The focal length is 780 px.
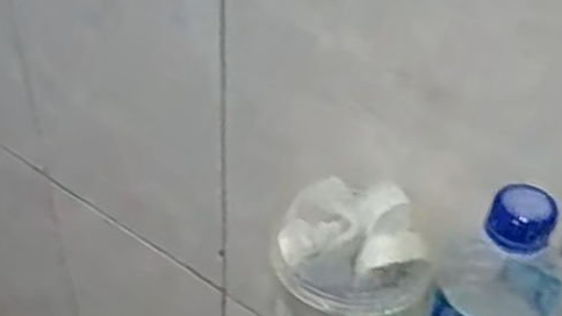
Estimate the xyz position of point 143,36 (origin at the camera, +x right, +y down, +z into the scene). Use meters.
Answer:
(-0.113, -0.100, 0.635)

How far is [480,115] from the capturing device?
45.8cm

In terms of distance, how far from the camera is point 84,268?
995mm

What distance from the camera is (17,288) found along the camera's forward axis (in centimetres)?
166.1

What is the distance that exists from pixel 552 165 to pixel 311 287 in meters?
0.15

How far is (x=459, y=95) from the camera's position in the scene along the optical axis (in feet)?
1.51

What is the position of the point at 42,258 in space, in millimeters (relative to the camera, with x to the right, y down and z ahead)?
(-530, 224, 1686)

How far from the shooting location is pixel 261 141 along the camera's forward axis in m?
0.57

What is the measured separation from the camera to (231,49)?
544 millimetres

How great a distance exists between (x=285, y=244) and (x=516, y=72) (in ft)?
0.54

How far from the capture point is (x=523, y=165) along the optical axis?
1.487 feet

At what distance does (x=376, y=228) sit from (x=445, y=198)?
0.150ft

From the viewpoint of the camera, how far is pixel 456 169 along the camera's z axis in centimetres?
48.0

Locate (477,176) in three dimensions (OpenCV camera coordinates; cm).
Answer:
(11.3, 1.1, 47.3)

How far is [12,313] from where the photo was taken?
5.455ft

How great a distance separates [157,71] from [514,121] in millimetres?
310
